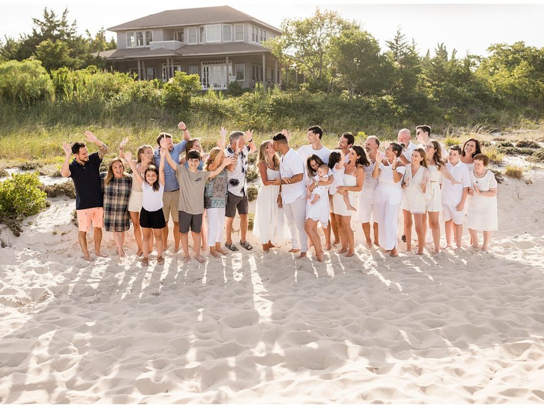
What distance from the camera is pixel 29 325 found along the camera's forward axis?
18.5 feet

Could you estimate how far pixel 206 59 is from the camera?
33.5 m

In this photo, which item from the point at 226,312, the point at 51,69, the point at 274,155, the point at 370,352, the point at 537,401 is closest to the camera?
the point at 537,401

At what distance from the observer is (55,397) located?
4169 mm

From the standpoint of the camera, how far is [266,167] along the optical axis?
25.4ft

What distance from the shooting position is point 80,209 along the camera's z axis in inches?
305

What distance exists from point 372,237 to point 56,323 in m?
5.78

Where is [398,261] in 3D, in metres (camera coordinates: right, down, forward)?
(2.09, 0.94, 7.89)

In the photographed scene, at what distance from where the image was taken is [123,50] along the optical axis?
1346 inches

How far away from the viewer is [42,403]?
408cm

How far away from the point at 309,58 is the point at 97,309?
26.4 m

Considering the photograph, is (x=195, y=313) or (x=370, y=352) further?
(x=195, y=313)

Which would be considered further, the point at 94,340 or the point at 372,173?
the point at 372,173

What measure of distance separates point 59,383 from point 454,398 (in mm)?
3504

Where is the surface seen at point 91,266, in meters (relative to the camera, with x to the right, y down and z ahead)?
(-2.95, 1.03, 7.72)

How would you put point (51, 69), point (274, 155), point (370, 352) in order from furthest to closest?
point (51, 69) > point (274, 155) > point (370, 352)

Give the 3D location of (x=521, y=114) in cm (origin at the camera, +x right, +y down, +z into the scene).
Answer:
(1185, -426, 2285)

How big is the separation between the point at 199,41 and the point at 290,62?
7467mm

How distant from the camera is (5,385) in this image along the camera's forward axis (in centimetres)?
430

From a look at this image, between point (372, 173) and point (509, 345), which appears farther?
point (372, 173)

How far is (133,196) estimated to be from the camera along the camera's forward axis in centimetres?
796

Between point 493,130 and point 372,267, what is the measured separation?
14912mm

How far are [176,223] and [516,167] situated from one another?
8.91 meters
